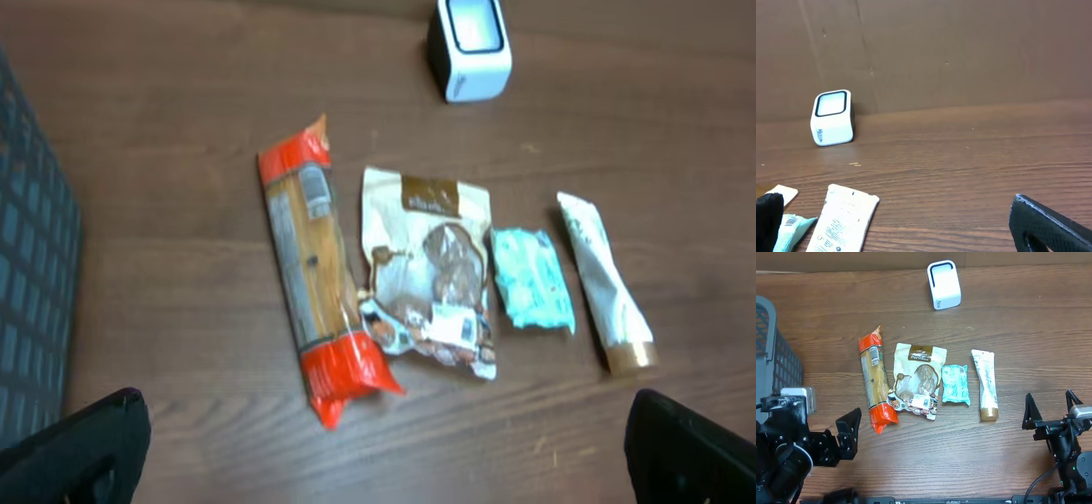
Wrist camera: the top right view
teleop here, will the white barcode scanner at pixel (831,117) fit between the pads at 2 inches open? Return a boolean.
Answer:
False
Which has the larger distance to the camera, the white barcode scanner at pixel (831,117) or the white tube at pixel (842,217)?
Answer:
The white barcode scanner.
